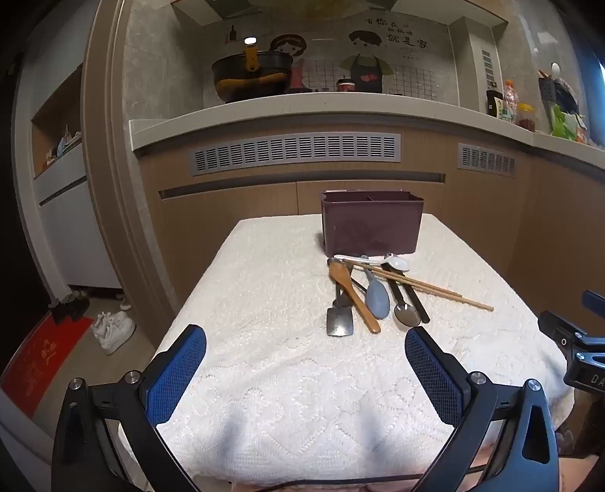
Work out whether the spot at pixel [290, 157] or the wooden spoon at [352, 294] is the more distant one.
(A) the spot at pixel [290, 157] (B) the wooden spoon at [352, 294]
(A)

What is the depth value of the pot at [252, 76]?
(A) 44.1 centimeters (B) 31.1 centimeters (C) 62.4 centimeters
(C)

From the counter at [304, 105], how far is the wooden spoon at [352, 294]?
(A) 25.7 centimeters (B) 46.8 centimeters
(B)

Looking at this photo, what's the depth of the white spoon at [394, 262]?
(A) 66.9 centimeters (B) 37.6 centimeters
(B)

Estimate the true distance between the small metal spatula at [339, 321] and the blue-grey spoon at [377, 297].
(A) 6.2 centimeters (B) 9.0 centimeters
(A)

